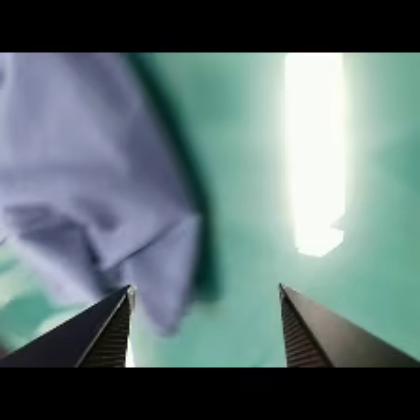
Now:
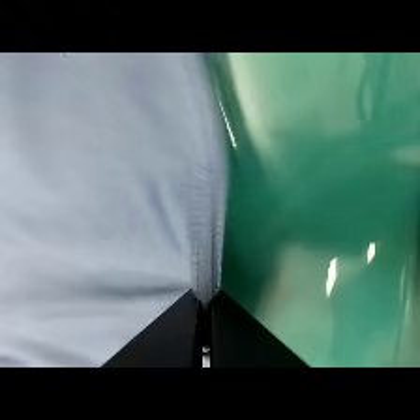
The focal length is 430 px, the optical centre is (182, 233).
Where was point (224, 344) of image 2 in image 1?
on the gripper
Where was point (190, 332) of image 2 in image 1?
on the gripper
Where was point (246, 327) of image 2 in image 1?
on the gripper
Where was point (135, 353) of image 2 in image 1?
on the gripper
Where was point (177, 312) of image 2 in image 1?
on the gripper
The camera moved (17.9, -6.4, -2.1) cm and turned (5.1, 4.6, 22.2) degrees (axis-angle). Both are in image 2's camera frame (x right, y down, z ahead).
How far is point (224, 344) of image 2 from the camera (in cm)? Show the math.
Same point in image 1: it moves with the camera, so can't triangulate
Depth by eye ~ 11.9 cm
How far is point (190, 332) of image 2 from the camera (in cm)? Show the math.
Same point in image 1: it moves with the camera, so can't triangulate
Depth by eye ~ 12.2 cm
